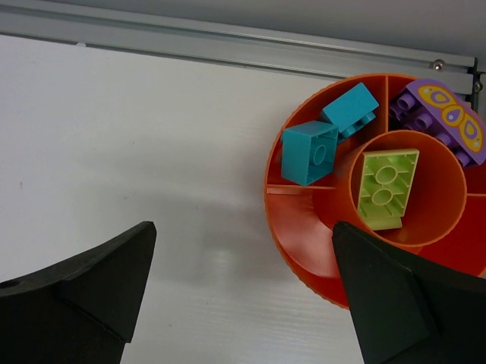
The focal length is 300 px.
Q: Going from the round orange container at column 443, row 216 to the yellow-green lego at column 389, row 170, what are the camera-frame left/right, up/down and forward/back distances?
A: Left 0.9 inches / up 1.0 inches / forward 0.6 inches
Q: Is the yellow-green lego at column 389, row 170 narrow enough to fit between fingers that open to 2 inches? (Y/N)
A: Y
